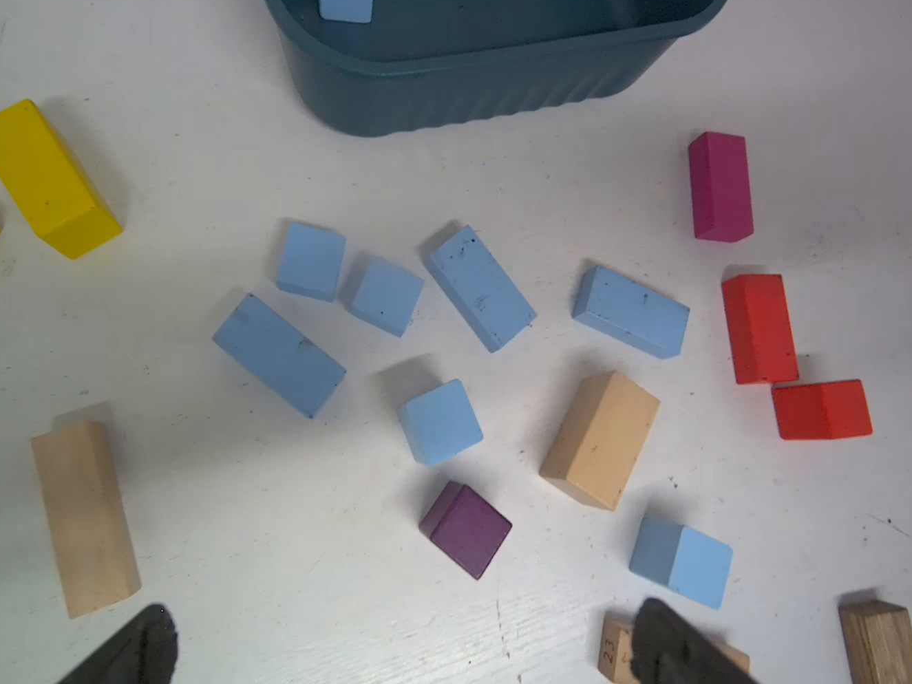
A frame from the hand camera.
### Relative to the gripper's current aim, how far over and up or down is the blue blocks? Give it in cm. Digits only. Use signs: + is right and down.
[3.8, -1.0]

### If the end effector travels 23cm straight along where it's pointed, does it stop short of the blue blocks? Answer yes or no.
No

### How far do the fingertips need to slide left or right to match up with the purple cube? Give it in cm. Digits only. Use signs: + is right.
2.7

